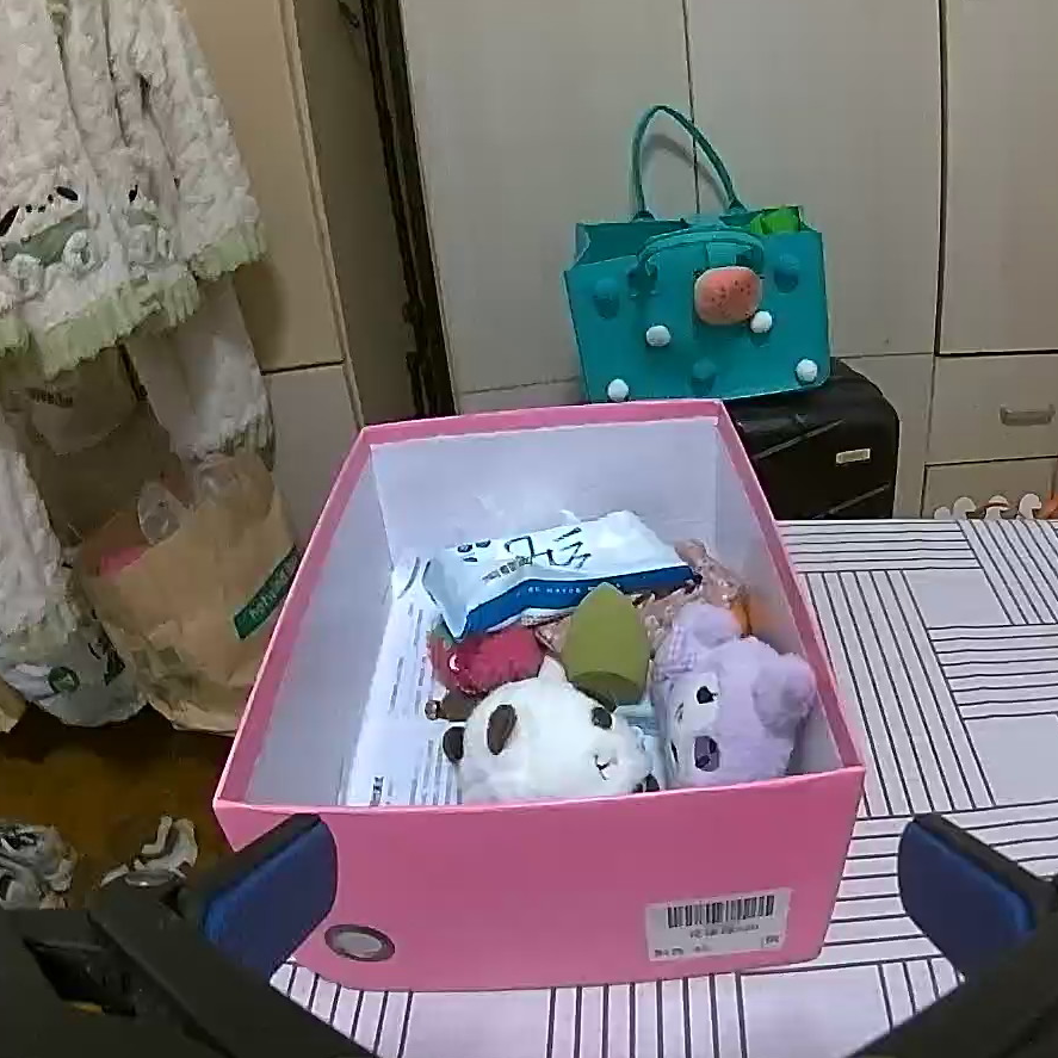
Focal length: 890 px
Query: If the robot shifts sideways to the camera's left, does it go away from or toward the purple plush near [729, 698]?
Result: away from
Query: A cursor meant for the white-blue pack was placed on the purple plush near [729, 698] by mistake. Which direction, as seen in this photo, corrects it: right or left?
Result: left
